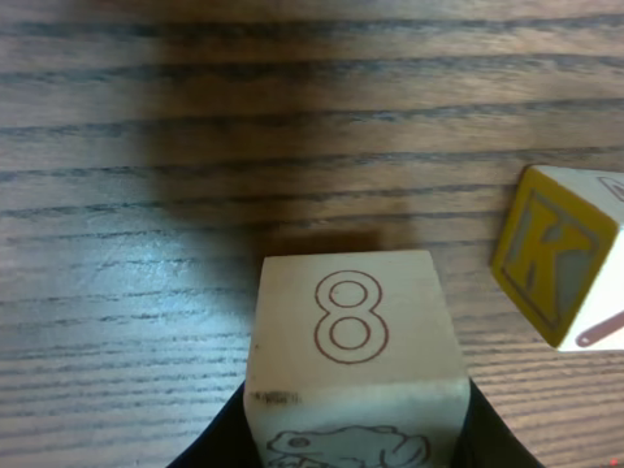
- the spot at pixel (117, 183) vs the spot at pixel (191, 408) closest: The spot at pixel (117, 183).
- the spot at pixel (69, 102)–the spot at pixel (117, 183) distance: 1.6 cm.
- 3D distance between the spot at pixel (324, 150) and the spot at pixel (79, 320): 6.6 cm.
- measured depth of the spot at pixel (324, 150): 8.4 cm.
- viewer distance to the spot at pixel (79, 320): 9.7 cm.
